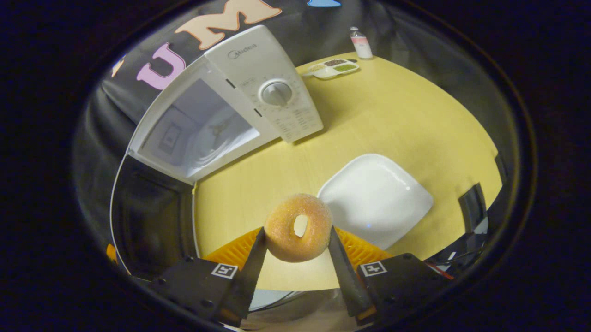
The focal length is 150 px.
Estimate the distance from the camera to the spot at 219,224.

Somewhere near 289 mm.

Estimate the distance from the camera to the spot at 283,221.

Somewhere near 119 mm.

Estimate the distance from the camera to the spot at 265,168.

Somewhere near 304 mm.

Estimate the distance from the camera to the spot at 208,114.

Somewhere near 425 mm.

Estimate the distance from the camera to the spot at 289,104.

Somewhere near 202 mm.

Estimate the distance from the camera to the spot at 307,103.

Somewhere near 206 mm.

Give me the range from the camera to the spot at 354,123.

It's 260 mm away.

